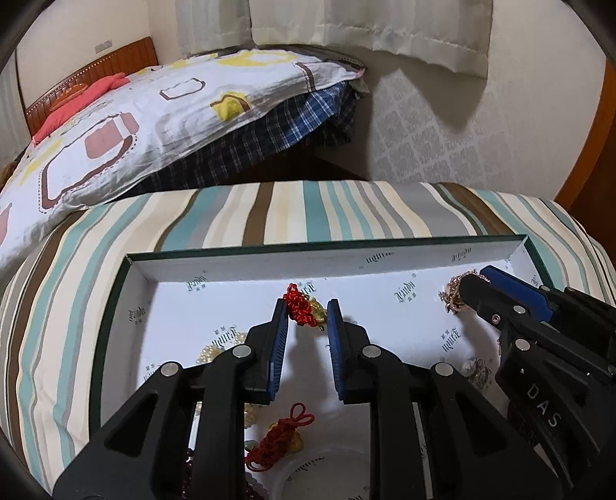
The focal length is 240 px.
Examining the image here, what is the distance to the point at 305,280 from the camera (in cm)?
16.0

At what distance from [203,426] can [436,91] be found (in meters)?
0.773

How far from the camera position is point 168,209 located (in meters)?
0.233

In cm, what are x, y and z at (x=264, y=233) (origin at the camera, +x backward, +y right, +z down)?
(-18.3, -3.4, -1.2)

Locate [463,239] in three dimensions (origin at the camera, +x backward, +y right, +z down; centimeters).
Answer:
(-14.6, 11.3, -0.7)

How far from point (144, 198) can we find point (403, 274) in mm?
307

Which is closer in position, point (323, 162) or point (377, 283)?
point (377, 283)

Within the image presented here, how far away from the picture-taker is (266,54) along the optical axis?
0.594 meters

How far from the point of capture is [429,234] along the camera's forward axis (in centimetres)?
18.0

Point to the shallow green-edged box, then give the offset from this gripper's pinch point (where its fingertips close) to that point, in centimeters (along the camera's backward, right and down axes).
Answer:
(115, 307), offset (1.6, -12.7, 0.4)

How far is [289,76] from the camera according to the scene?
47.0cm

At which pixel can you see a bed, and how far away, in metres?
[135, 107], 0.372 metres

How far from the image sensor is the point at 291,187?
0.257m

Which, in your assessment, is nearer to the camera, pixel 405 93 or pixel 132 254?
pixel 132 254

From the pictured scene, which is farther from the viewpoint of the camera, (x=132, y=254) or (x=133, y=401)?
(x=132, y=254)

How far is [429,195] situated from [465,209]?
0.151 ft

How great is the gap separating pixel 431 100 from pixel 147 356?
2.620 ft

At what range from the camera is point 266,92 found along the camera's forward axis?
449 millimetres

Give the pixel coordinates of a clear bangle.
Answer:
[308, 473]

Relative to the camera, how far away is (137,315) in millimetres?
136
